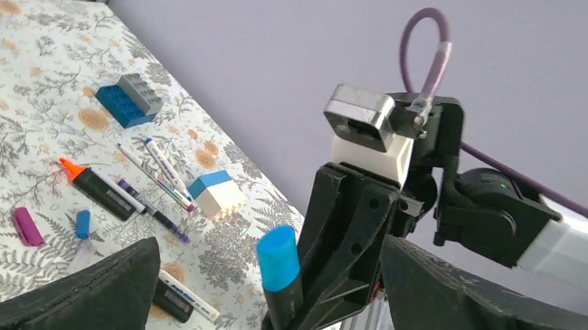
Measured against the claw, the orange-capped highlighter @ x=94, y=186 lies left.
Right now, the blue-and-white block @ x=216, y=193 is 41.5 cm from the gripper tips.
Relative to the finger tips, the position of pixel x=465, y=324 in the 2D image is lower.
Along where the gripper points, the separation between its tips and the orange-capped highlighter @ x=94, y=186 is 21.0 cm.
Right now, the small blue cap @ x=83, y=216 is 33.6 cm from the gripper tips.
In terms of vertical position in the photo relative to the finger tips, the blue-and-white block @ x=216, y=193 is further up.
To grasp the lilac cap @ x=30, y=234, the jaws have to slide left.
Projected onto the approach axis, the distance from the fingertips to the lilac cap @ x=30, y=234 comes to 12.5 cm.
